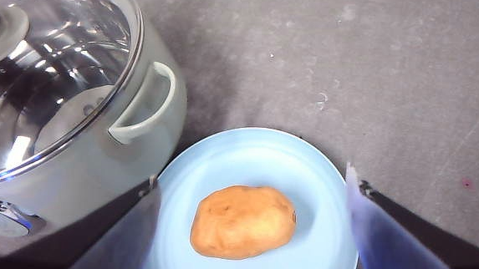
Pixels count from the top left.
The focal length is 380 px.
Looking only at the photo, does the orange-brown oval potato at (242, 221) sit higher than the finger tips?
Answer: No
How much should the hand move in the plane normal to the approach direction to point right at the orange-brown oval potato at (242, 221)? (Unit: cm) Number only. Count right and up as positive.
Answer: -1.0, -11.6
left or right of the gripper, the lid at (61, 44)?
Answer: left
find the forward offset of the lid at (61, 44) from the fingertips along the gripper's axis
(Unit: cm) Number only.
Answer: 31.5
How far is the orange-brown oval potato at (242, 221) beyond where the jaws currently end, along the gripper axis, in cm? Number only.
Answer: 13.3
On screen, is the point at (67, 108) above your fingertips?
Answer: Yes
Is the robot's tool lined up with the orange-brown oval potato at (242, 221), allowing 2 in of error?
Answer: No
